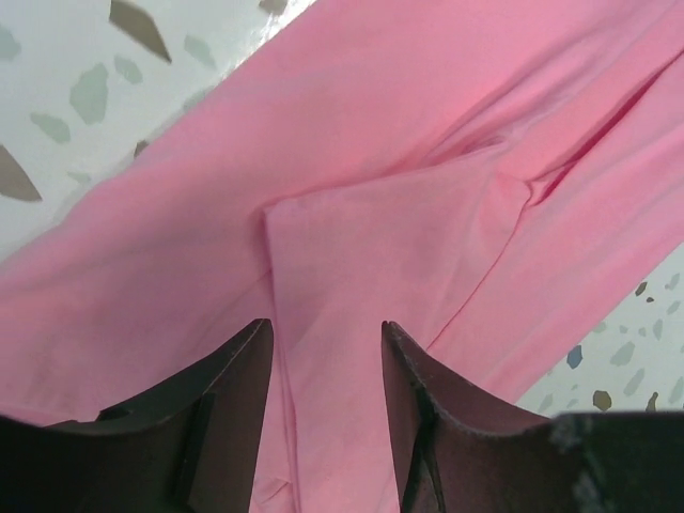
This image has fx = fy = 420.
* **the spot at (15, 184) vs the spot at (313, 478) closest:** the spot at (15, 184)
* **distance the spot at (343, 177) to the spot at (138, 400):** 13.4 cm
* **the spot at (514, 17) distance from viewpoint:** 19.6 cm
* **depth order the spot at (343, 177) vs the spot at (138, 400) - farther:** the spot at (343, 177)
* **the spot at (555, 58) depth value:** 20.6 cm
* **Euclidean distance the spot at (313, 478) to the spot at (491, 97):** 21.7 cm
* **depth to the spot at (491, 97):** 20.2 cm
